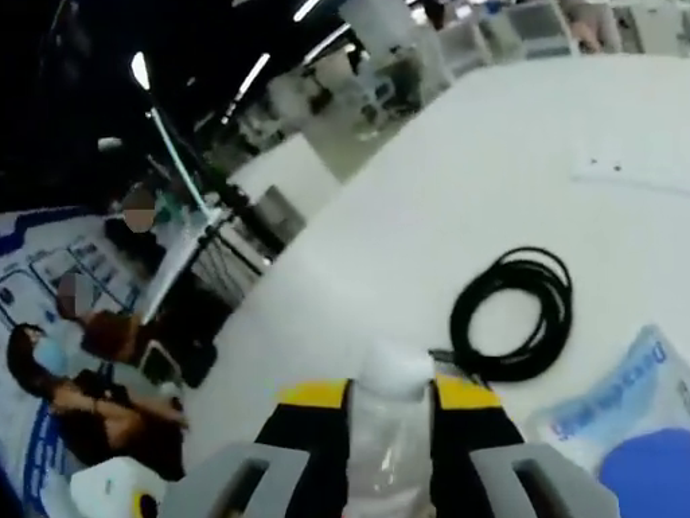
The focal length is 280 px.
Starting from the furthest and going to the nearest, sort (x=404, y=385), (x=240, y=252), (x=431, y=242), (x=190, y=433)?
(x=240, y=252)
(x=190, y=433)
(x=431, y=242)
(x=404, y=385)

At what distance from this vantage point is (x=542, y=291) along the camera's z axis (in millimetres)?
185

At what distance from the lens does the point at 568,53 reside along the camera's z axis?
3.585ft

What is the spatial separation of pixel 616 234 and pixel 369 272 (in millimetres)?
283

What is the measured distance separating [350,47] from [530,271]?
18.607 ft

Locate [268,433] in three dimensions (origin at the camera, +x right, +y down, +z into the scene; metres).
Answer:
(-0.024, 0.050, 0.068)

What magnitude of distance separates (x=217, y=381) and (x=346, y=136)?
14.871 feet

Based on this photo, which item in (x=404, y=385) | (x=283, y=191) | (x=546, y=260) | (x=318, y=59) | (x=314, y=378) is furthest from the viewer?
(x=318, y=59)

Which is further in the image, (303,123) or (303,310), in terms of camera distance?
(303,123)

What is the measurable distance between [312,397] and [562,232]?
0.258m

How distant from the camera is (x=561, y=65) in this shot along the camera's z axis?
17.14 inches

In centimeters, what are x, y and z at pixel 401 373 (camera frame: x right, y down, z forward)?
(2.3, 5.0, 11.5)

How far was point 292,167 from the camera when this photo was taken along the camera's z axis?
1.853m

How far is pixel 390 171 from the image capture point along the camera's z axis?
0.522 m

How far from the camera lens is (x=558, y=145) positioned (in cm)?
28.2

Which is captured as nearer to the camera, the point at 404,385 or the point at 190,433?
the point at 404,385

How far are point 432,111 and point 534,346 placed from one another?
67.1 centimetres

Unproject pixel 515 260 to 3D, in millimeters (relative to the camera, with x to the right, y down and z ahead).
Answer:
(150, 2, 219)

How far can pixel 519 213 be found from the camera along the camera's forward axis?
261 millimetres

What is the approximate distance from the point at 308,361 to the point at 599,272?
1.008ft

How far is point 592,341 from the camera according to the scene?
0.138 m

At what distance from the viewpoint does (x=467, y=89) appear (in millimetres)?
634
